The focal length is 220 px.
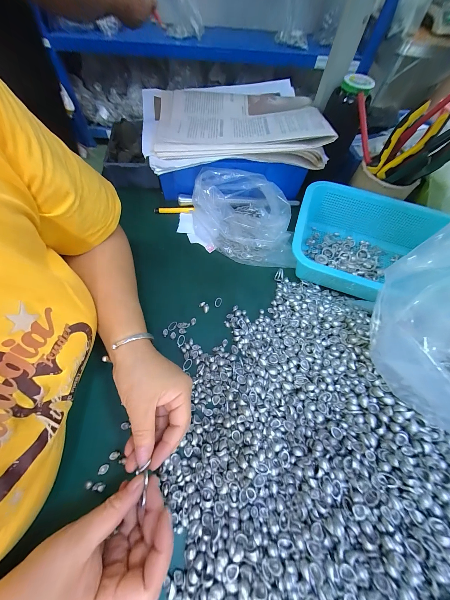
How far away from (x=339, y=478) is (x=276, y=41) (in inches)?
79.18

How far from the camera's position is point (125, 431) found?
253mm

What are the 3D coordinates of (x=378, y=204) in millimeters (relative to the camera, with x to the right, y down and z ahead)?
(259, -162, 368)

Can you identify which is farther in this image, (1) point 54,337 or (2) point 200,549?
(2) point 200,549

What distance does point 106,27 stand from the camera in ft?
5.682

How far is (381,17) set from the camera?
103.6 cm

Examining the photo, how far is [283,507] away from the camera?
8.61 inches

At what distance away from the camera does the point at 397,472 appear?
0.668 ft

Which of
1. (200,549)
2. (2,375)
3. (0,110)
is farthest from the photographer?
(200,549)

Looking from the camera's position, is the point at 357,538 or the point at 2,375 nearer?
the point at 2,375

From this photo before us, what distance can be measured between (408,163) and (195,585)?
57.2 cm

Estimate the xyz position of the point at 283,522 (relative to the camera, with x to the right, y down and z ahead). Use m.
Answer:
(0.057, 0.216, 0.211)

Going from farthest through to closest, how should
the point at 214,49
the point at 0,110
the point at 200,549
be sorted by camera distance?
the point at 214,49 > the point at 200,549 > the point at 0,110

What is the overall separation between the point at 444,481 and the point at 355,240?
347 millimetres

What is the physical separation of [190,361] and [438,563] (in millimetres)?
279

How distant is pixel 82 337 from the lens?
0.217 meters

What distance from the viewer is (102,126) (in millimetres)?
1876

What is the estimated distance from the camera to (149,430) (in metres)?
0.202

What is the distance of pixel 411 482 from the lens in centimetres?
19.6

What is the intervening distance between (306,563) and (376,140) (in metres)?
0.657

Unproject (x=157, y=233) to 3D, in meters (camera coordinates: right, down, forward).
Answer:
(-0.125, -0.124, 0.403)

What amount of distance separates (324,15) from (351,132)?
1358 millimetres

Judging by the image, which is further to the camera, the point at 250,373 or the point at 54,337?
the point at 250,373
